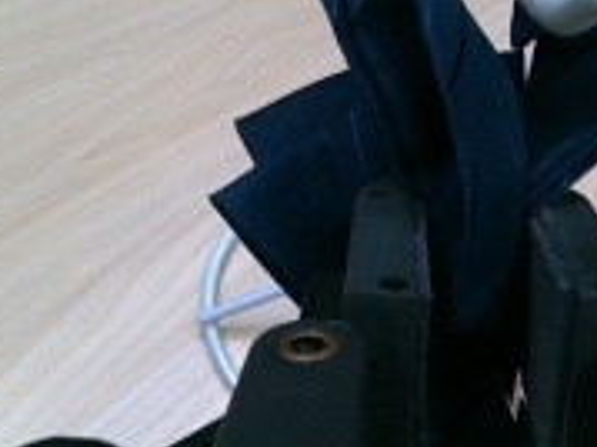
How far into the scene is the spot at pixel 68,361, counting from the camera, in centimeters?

29.0 centimeters.

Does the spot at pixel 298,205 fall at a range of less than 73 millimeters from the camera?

No.

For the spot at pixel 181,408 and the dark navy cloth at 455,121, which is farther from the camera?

The spot at pixel 181,408.

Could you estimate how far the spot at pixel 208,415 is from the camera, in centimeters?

27.5 centimeters.

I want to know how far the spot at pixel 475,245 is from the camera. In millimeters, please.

96 millimeters.

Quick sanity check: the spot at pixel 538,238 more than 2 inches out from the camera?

Yes.

